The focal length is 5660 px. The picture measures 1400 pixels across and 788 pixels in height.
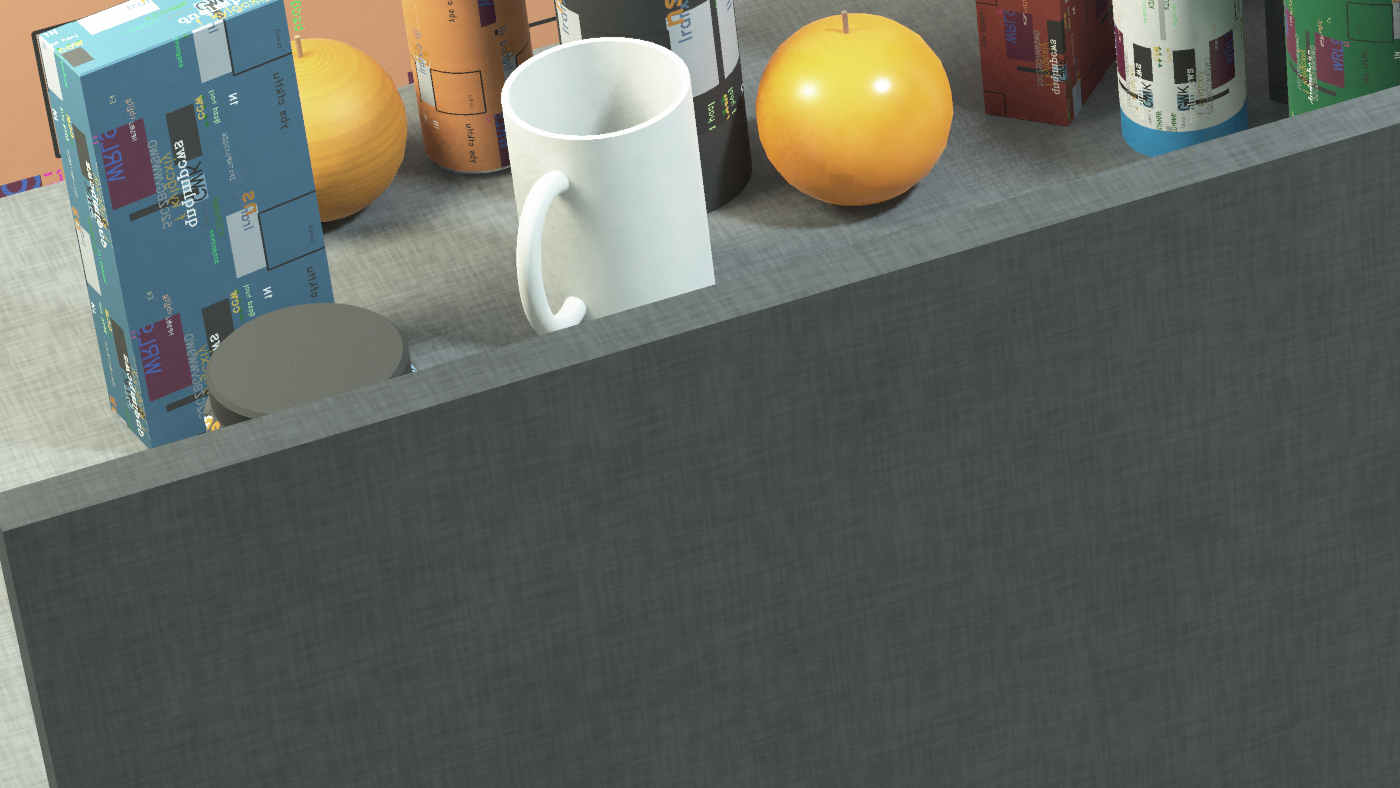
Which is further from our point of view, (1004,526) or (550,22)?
(550,22)

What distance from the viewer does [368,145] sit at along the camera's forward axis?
7.957ft

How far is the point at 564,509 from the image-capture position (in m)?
1.757

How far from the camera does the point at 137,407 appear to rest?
2.329 m

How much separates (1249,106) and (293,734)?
2.696 ft

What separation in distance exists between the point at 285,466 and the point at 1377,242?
0.365m

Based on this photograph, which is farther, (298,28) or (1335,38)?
(298,28)

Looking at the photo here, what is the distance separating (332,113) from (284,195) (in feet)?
0.383

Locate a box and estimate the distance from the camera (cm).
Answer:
(183, 190), 228.0 cm

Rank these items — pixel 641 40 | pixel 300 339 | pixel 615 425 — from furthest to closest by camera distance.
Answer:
pixel 641 40, pixel 300 339, pixel 615 425

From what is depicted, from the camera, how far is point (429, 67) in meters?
2.452

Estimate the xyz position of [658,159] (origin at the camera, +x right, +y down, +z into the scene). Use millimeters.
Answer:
(-17, -96, 2306)

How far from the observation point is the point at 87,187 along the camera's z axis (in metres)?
2.275

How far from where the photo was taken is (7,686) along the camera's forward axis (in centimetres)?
221.6

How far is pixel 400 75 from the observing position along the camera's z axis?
297.2 cm

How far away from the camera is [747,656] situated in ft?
5.951

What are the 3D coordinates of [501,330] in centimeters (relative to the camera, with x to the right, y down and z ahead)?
(-8.4, -2.7, 238.3)

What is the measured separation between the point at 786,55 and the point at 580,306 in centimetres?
15.3
